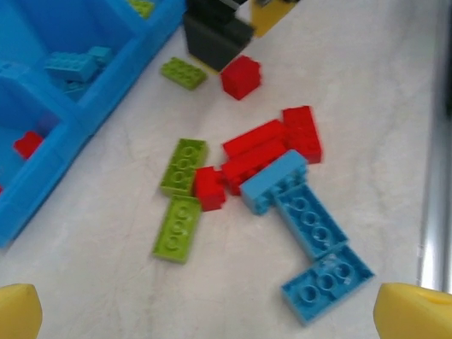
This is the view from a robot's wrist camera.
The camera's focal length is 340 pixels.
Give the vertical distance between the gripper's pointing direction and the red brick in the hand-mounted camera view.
Up by 0.5 centimetres.
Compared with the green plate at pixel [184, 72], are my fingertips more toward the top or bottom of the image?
Bottom.
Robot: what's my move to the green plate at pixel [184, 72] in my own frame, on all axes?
Left by 2.6 centimetres / up by 0.1 centimetres / forward by 39.0 centimetres.
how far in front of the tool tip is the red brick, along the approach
32.8 centimetres.
